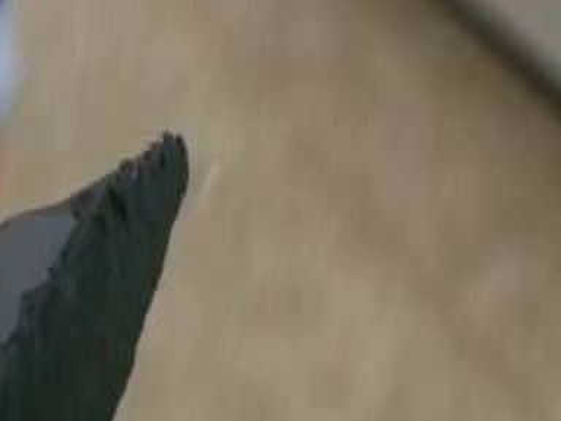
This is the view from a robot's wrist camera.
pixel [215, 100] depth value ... 107 cm
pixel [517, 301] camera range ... 98 cm
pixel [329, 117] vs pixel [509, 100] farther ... pixel [509, 100]
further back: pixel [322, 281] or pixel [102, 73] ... pixel [102, 73]
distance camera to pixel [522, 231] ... 111 cm
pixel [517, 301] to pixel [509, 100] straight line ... 53 cm
